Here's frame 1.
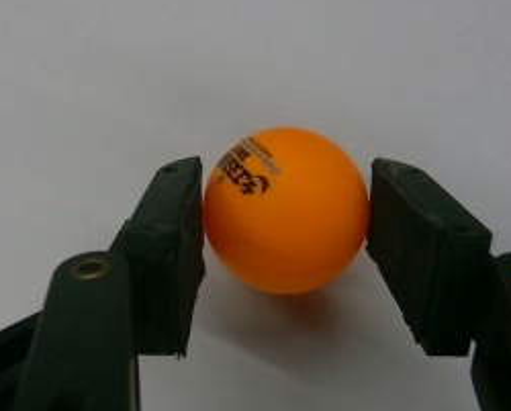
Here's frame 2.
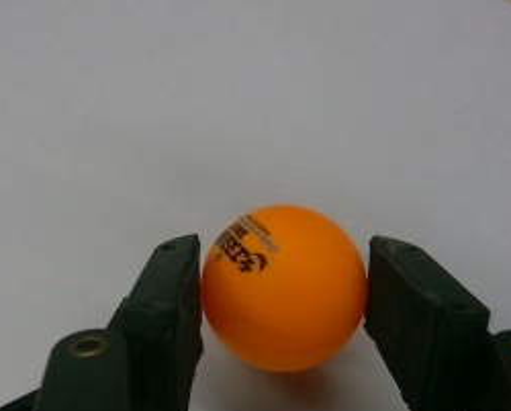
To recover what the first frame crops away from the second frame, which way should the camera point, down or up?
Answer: up
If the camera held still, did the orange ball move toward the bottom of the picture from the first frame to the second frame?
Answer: yes
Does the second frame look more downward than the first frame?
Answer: no
